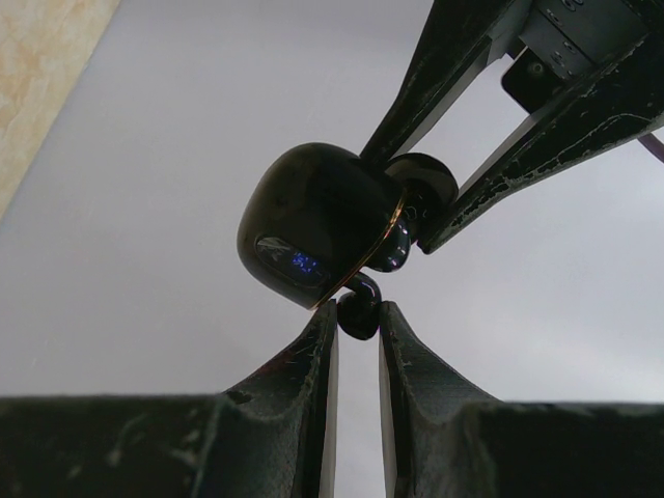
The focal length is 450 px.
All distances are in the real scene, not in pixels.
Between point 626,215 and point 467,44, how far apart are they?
66.7cm

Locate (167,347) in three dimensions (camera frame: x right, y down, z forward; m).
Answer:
(-0.185, 0.112, 0.527)

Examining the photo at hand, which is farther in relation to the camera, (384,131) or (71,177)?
(71,177)

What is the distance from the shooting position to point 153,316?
0.52 meters

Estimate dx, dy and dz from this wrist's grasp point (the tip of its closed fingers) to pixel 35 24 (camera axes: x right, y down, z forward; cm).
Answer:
(-25.6, -20.9, 24.8)

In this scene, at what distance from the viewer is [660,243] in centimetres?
65.4

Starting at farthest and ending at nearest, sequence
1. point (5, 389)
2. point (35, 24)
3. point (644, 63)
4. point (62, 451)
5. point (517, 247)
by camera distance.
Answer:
point (517, 247) → point (5, 389) → point (35, 24) → point (644, 63) → point (62, 451)

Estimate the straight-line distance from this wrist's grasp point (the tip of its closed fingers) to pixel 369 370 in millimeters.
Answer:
444

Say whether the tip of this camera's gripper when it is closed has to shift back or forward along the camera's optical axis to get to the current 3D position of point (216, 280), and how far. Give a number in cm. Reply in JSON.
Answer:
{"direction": "forward", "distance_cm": 38.7}

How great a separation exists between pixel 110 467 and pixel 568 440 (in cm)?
3.3

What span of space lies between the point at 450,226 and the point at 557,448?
0.329 ft

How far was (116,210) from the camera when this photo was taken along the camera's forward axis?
0.52 metres

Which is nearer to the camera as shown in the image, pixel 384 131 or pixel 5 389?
pixel 384 131

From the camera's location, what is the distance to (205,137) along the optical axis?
53.3cm

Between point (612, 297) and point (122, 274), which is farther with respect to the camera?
point (612, 297)

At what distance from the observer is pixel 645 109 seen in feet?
0.35

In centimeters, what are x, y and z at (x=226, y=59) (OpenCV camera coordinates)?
(-12.2, -22.1, 53.6)

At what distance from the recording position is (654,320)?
654 mm

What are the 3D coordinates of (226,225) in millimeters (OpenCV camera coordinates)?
(-121, -27, 538)

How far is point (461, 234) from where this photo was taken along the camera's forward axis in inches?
23.35

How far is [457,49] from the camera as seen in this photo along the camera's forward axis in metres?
0.12

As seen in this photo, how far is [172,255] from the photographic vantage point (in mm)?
527

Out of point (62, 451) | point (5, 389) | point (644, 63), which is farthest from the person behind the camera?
point (5, 389)

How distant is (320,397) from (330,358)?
2.5 centimetres

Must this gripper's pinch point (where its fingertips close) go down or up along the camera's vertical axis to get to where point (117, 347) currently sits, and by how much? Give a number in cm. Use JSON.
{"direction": "down", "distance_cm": 8.7}

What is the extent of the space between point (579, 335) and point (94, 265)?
2.111 ft

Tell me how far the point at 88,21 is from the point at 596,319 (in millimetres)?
737
